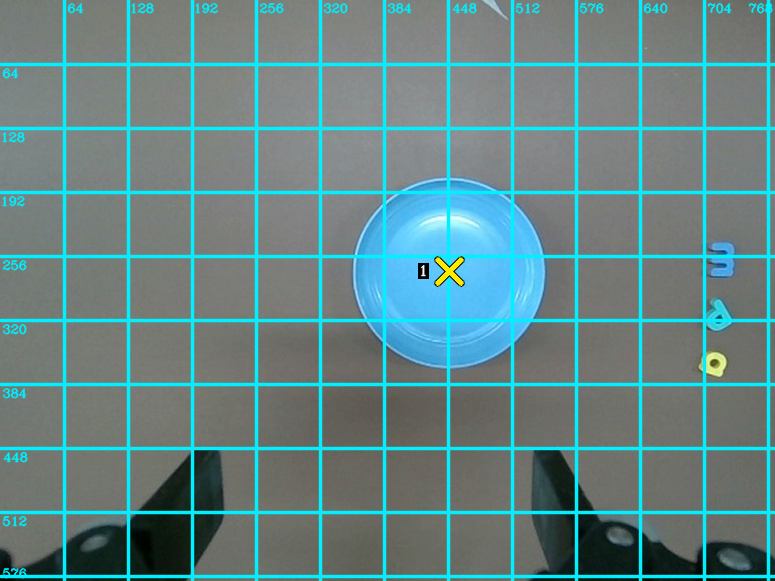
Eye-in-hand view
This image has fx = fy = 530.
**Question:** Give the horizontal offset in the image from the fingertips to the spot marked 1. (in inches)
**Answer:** right 1.9

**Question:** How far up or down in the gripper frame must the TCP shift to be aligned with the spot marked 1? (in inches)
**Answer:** up 0.6

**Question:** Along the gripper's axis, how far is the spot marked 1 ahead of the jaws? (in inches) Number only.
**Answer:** 15.7

